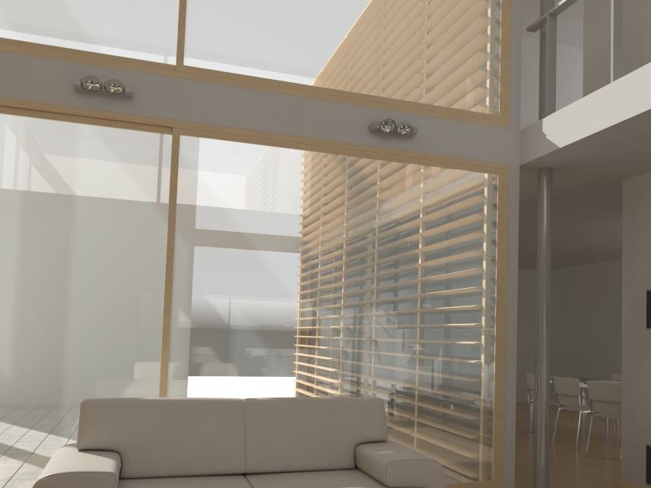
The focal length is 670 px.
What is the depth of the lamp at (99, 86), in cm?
446.9
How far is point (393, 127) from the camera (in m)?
5.127
